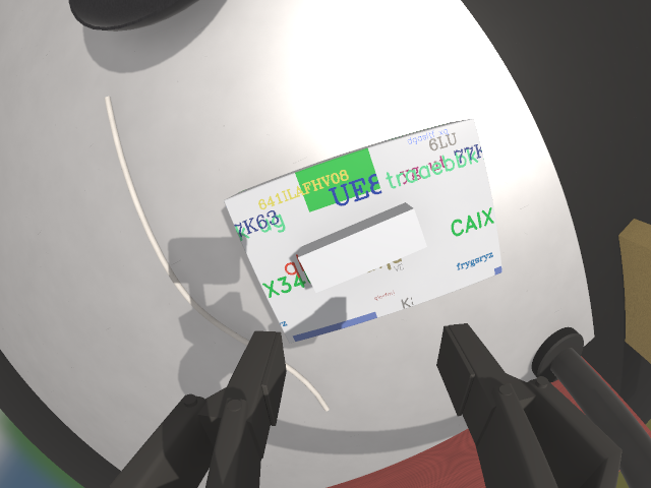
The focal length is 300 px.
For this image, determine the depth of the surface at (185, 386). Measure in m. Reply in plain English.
It's 0.34 meters away.

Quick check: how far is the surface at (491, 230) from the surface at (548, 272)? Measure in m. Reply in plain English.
Best guess: 0.15 meters.

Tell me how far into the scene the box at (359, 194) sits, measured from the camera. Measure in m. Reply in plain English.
Around 0.22 meters.

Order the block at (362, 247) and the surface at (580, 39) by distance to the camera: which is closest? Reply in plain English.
The nearer one is the block at (362, 247).

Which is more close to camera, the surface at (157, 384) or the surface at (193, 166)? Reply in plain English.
Pretty sure it's the surface at (193, 166).

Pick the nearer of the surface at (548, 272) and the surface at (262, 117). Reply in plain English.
The surface at (262, 117) is nearer the lens.

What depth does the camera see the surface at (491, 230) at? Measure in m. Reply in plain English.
Roughly 0.23 meters from the viewpoint.

